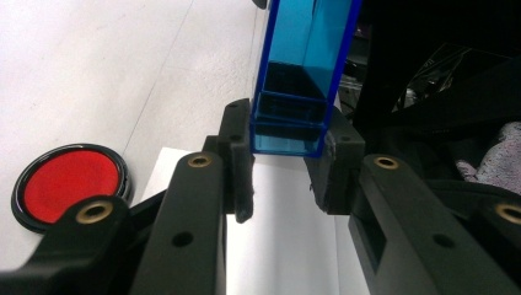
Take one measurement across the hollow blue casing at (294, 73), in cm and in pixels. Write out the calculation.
Actual size: about 2.7 cm
Edge pixels: (260, 67), (340, 82)
Size in the image = sqrt((340 - 260)^2 + (82 - 67)^2) = 81 px
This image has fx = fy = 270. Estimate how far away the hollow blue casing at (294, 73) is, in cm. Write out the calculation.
Distance = focal length * actual size / size in the image = 270 * 2.7 / 81 = 9.0 cm
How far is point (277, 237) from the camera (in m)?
0.195
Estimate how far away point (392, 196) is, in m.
0.064
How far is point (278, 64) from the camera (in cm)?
9.2
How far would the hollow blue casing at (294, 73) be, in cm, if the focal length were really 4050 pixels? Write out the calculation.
Distance = focal length * actual size / size in the image = 4050 * 2.7 / 81 = 135.0 cm
